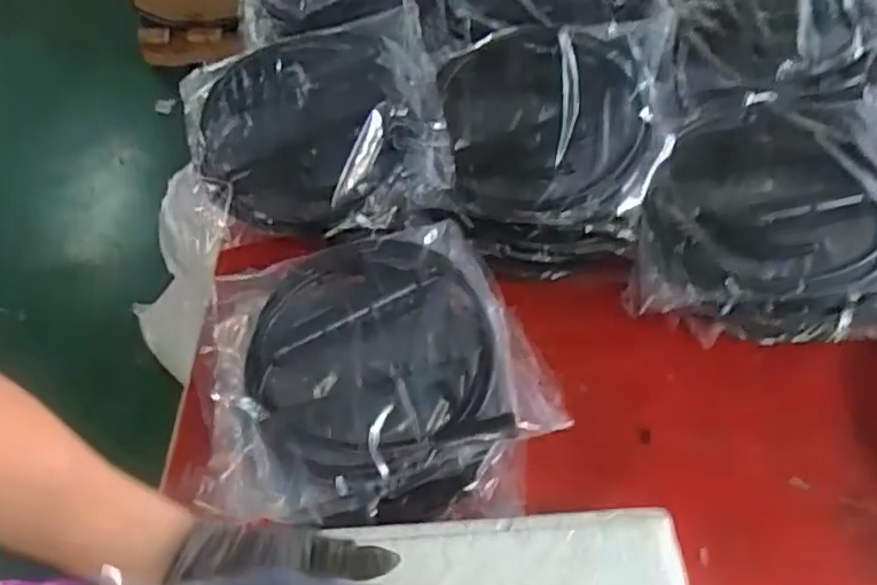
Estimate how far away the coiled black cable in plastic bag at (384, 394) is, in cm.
65.8
